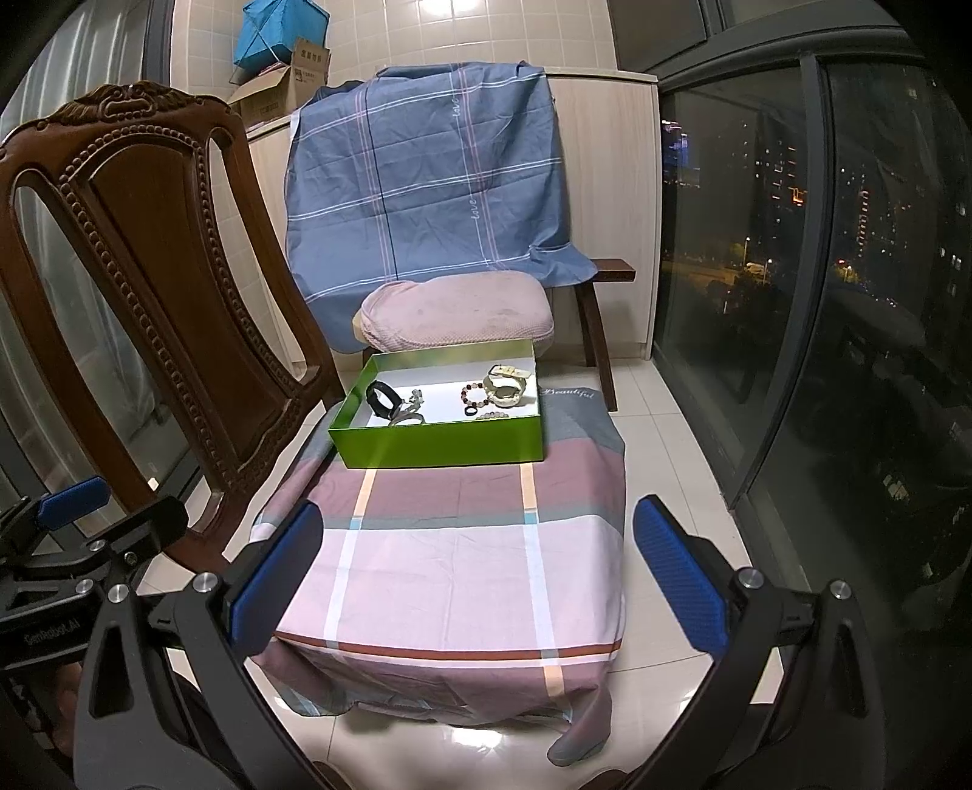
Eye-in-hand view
<question>In the image, to move the pink cushion near <484, 305> to the green box near <457, 442>, is the direction down or up?</question>
<answer>down</answer>
<question>Can you tell whether the green box near <457, 442> is farther from the camera or closer to it than the pink cushion near <484, 305>?</question>
<answer>closer</answer>
<question>Would the gripper, opening to 74 cm, be too small for the green box near <457, 442>?</question>
<answer>Nope</answer>
